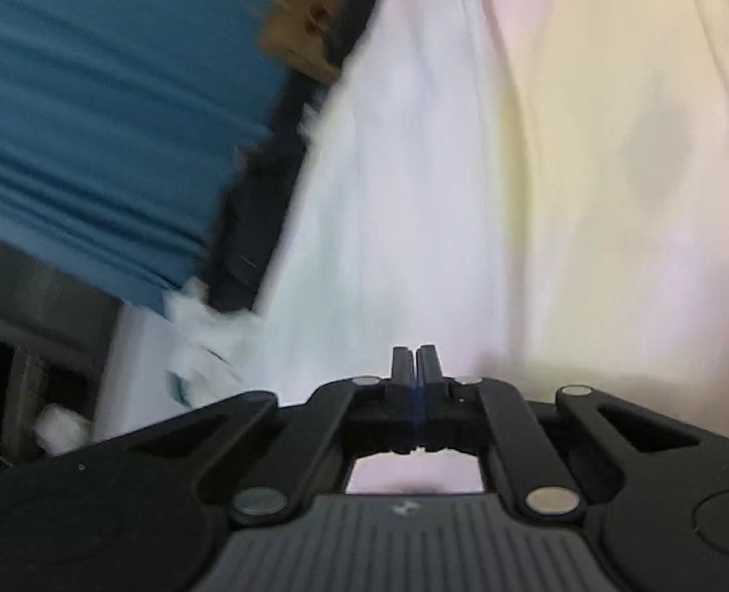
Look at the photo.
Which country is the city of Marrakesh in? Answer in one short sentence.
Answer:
Marrakesh is in Morocco.
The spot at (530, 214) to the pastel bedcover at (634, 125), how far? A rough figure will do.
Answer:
50mm
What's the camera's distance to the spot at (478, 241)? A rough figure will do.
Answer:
186mm
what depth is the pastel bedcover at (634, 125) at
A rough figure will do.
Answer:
128mm
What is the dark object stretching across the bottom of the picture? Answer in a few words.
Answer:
A robotic gripper
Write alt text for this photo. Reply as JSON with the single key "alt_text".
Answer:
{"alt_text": "Blurry, tilted view over a black gripper of pale pastel fabric, with blue draped cloth at the upper left."}
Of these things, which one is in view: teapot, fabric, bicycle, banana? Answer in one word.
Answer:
Fabric
